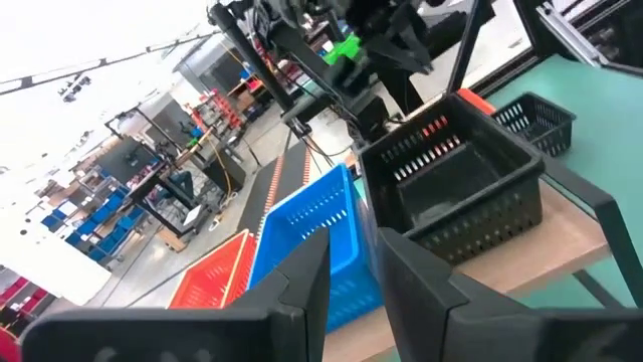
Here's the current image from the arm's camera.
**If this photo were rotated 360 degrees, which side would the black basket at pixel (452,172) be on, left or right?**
Right.

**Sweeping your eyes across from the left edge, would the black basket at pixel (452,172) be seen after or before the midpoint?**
After.

